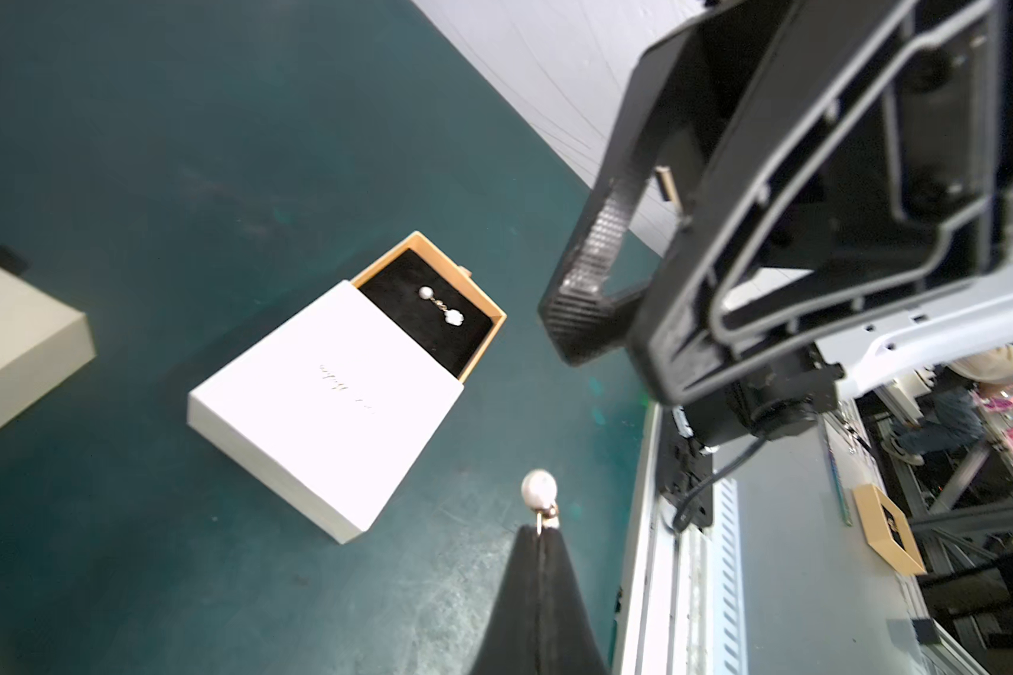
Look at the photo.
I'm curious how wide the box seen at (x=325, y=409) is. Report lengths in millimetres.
That'd be about 88mm.
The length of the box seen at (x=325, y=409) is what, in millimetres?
Around 167mm long.
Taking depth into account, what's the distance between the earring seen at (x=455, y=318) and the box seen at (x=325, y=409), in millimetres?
roughly 110mm
